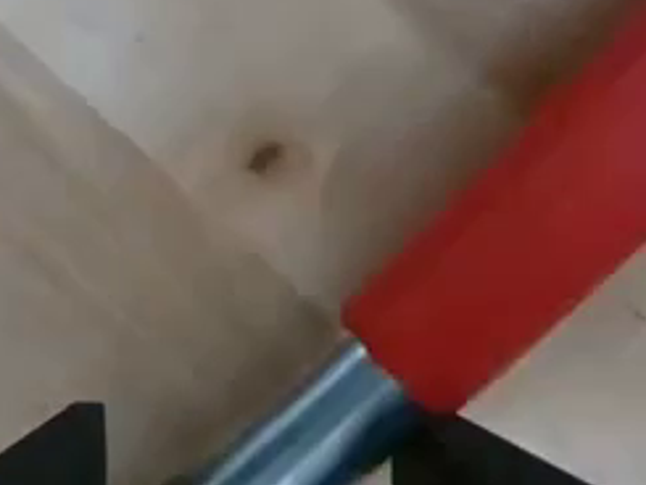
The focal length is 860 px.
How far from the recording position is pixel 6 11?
0.09 meters

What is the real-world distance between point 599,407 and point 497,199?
36 millimetres

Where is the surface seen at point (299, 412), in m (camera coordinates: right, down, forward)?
(-0.003, 0.019, 0.097)

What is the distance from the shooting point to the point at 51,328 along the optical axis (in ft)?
0.34

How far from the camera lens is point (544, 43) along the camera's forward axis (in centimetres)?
10.2

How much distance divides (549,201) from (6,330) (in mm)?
65

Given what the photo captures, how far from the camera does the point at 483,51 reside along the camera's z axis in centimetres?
10.1

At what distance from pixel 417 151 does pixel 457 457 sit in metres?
0.04

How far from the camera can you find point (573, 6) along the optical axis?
0.10 m

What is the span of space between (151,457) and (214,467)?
14 mm

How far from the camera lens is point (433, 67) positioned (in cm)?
10.1

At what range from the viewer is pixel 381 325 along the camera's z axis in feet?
0.31

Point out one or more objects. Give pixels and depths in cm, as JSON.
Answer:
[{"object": "red handle", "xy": [615, 122], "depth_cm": 9.3}]

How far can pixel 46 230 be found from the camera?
0.328ft

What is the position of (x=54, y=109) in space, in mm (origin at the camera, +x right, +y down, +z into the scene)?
(-31, -15, 97)
